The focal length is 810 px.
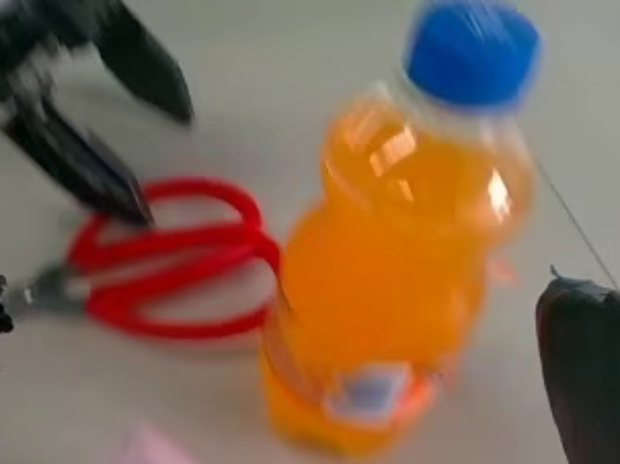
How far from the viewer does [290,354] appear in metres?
0.254

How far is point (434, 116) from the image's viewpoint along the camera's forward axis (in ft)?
0.669

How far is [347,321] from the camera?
0.235 metres

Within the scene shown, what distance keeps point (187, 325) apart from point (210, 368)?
0.018 metres

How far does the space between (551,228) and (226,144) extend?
0.491 feet

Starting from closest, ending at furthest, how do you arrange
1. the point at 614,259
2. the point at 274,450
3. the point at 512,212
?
the point at 512,212
the point at 274,450
the point at 614,259

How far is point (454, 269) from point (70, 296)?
15.3 cm

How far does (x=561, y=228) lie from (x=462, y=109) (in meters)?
0.199

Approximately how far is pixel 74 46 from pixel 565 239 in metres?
0.227

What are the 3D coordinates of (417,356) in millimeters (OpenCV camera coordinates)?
(30, 36, 239)

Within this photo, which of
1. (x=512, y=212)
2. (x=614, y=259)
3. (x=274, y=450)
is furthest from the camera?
(x=614, y=259)

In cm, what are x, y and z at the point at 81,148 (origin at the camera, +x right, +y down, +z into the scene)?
(-9.1, -3.3, 31.5)

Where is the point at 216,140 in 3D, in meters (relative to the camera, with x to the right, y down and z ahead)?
(-0.044, -0.042, 0.377)

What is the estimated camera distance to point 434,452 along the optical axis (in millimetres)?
287

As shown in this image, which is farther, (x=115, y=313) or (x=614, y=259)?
(x=614, y=259)

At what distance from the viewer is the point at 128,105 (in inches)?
14.99

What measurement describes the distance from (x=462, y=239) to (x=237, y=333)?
0.116 metres

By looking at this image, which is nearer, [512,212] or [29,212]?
[512,212]

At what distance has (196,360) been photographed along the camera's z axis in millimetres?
296

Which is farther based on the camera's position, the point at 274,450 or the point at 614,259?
the point at 614,259

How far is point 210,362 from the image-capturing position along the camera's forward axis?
29.6 cm

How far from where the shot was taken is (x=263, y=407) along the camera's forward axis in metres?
0.287

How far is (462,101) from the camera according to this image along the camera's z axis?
0.200 metres
